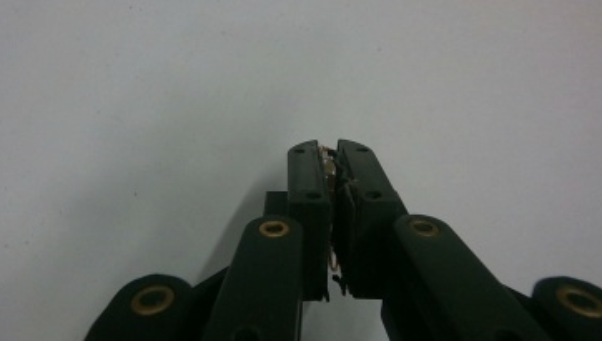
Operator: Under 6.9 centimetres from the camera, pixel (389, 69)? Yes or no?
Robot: no
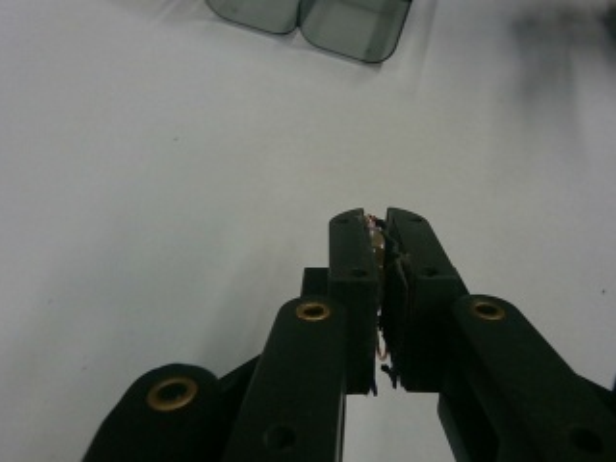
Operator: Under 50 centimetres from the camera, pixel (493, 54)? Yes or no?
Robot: yes
